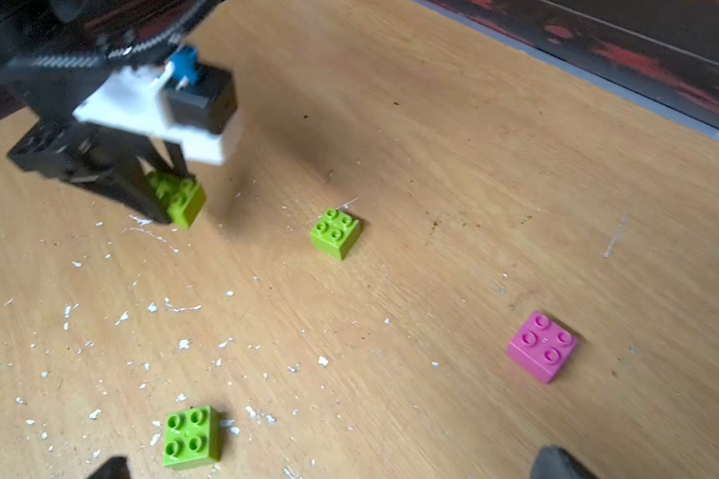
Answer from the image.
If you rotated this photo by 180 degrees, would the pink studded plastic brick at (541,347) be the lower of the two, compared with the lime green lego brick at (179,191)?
no
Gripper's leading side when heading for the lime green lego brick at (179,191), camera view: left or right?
left
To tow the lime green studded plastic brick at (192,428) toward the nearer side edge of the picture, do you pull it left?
yes
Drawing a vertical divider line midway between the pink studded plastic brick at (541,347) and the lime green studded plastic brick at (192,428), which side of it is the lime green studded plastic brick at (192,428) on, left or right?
left
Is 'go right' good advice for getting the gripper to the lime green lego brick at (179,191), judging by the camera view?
no
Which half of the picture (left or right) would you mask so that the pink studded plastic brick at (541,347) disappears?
right
